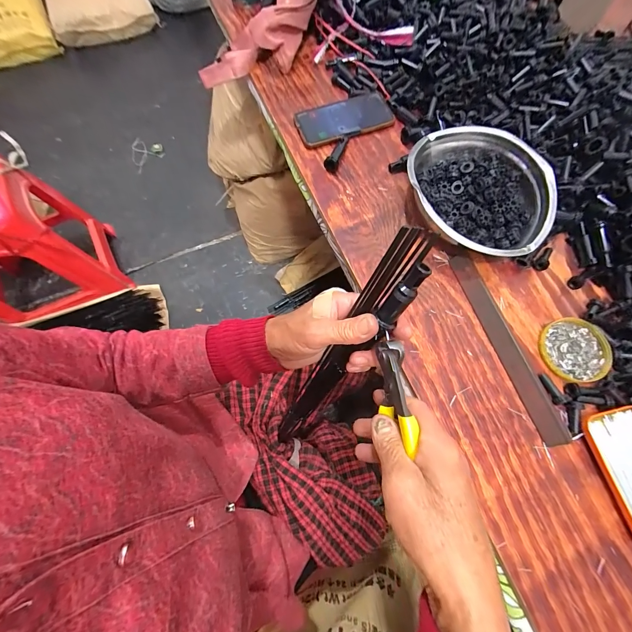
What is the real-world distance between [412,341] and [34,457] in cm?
37.7

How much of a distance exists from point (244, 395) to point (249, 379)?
0.674 ft

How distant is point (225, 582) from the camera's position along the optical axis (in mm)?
249

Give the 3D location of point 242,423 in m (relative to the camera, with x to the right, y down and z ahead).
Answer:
(-0.114, 0.168, 0.481)

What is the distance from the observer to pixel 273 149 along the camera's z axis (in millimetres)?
865

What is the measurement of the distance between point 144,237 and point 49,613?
59.78 inches

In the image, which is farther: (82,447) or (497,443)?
(497,443)

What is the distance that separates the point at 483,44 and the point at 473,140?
7.66 inches

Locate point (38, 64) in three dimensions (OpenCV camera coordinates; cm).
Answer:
(-162.7, -147.0, 181.0)

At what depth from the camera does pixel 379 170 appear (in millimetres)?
511

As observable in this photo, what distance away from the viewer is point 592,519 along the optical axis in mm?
353

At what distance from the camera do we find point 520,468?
1.213 ft

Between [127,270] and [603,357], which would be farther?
[127,270]

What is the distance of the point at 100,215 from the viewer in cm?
145.1

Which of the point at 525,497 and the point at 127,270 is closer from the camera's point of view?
the point at 525,497

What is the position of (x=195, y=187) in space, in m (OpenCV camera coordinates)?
(-0.564, -0.601, 1.443)

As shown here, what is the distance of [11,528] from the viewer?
5.81 inches

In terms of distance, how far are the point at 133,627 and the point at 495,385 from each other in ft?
1.356

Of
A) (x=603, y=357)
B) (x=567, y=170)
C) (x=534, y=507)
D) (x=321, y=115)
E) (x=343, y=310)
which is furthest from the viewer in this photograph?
(x=321, y=115)

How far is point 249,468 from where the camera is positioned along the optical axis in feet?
1.451

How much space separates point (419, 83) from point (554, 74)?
0.214m

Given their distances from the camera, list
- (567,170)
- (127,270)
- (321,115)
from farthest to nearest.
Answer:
(127,270) → (321,115) → (567,170)

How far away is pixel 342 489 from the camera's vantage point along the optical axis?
0.490 meters
